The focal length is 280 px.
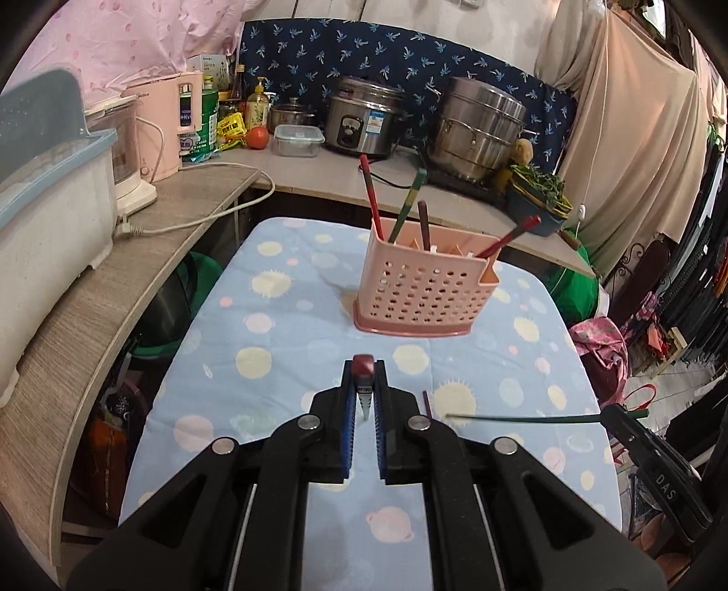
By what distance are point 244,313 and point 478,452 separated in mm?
361

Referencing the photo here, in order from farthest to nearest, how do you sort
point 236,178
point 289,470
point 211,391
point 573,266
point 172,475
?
point 573,266
point 236,178
point 211,391
point 172,475
point 289,470

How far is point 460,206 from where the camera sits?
73.1cm

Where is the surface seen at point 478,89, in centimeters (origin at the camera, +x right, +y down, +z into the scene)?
(32.2, -58.0, 58.3)

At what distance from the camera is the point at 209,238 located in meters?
0.647

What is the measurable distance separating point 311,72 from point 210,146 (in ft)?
1.873

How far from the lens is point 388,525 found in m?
0.208

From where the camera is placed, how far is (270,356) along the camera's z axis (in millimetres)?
326

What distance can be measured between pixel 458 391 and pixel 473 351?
0.080 m

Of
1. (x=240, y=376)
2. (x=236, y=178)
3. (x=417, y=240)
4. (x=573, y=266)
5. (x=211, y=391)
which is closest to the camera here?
(x=211, y=391)

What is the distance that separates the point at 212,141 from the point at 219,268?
0.369 metres

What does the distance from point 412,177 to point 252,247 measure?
0.549 m

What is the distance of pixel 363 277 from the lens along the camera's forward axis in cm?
37.4

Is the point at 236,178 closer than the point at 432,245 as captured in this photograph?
No

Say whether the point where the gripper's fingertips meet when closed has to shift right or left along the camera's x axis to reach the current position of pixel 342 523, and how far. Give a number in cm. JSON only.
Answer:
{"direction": "left", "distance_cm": 2.1}

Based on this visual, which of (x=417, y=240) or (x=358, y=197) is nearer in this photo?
(x=417, y=240)

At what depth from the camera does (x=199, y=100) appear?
424mm

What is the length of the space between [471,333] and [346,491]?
0.981 feet

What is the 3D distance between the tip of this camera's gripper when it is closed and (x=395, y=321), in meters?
0.251

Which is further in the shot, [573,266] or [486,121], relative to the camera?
[573,266]

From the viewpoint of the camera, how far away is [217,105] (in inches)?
21.75

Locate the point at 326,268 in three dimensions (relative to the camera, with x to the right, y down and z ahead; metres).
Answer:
(-0.065, -0.044, 0.469)

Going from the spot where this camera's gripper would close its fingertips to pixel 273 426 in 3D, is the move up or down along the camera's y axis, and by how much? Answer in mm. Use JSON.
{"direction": "down", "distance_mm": 106}

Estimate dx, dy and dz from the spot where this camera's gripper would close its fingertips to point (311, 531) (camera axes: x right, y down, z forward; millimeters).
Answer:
(-50, 191, 61)

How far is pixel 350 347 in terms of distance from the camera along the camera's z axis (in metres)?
0.362

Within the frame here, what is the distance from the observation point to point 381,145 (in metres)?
0.825

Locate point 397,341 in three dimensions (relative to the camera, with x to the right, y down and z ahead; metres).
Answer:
(0.046, 0.064, 0.383)
